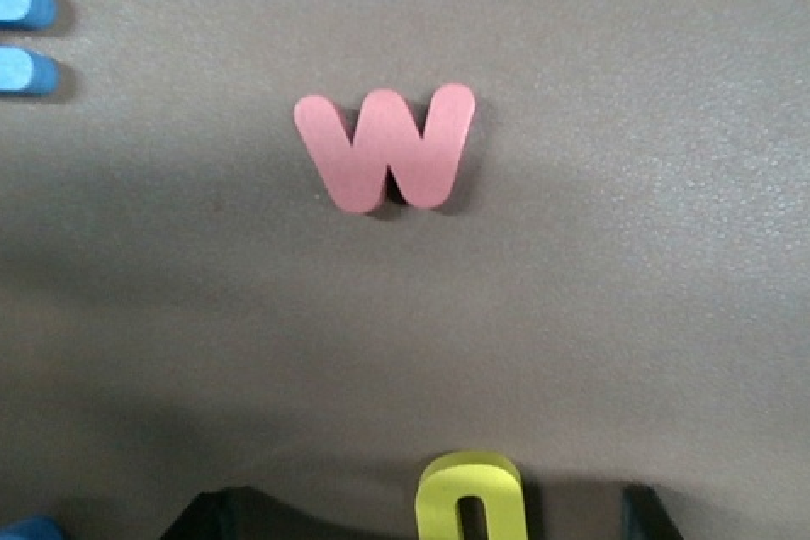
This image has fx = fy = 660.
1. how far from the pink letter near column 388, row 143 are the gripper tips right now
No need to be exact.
Something like 90 millimeters.
